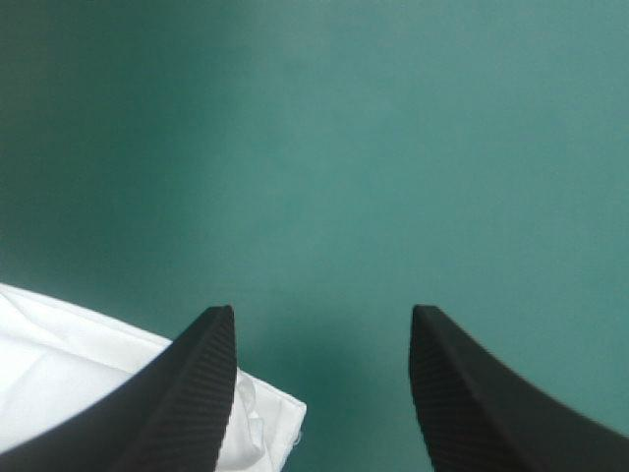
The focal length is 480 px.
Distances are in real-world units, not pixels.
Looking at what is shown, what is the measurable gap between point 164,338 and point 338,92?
0.157 metres

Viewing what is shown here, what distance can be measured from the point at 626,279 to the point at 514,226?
0.061 metres

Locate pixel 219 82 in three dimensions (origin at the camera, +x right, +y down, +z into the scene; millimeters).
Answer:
(-52, -72, 269)

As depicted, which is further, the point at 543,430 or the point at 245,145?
the point at 245,145

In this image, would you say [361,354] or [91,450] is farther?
[361,354]

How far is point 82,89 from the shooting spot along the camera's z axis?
0.265m

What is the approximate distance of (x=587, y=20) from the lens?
0.282 meters

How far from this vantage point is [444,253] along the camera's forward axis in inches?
9.89

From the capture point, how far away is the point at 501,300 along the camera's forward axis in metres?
0.246

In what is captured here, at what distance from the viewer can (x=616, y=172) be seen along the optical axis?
0.263 m

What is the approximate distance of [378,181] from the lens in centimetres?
25.9

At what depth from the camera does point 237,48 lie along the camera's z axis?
0.898 feet

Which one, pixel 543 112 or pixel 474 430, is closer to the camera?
pixel 474 430

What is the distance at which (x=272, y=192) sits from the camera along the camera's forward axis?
0.256 metres

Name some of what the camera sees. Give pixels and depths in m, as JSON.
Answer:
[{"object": "T-shirt", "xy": [69, 365], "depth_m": 0.228}]

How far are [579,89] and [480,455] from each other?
25.5cm

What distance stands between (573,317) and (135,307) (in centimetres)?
21.8

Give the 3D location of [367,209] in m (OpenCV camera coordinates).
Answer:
(0.028, -0.002, 0.255)
